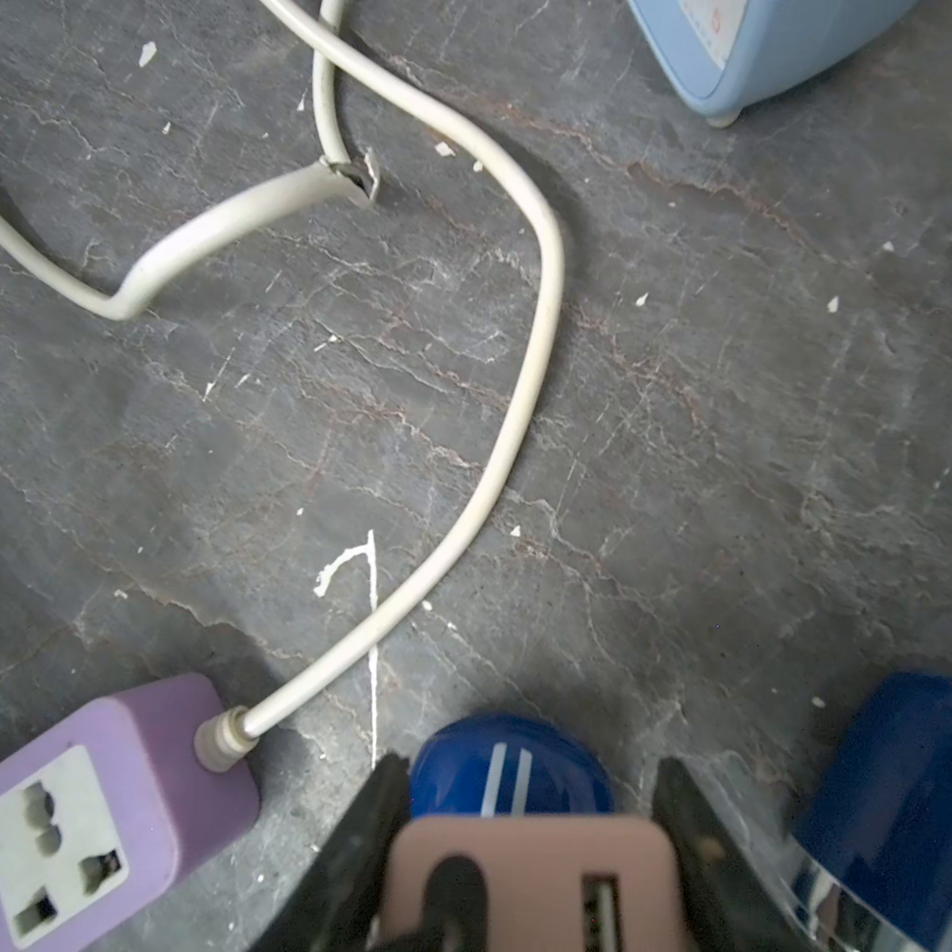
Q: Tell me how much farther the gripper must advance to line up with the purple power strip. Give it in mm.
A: 21 millimetres
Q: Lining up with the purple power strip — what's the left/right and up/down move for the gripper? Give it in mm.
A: left 90 millimetres, down 41 millimetres
